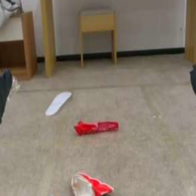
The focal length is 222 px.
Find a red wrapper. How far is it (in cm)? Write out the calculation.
Location: (96, 126)
Edges: (74, 128), (118, 128)
Size in pixels = 118 - 74 = 44 px
Actual size: about 22.9 cm
Distance from the camera = focal length * actual size / size in pixels = 222 * 22.9 / 44 = 115.5 cm
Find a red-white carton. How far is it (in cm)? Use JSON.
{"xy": [90, 187], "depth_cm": 76.7}
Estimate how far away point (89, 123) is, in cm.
115.2
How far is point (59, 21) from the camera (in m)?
2.334
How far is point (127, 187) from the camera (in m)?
0.823
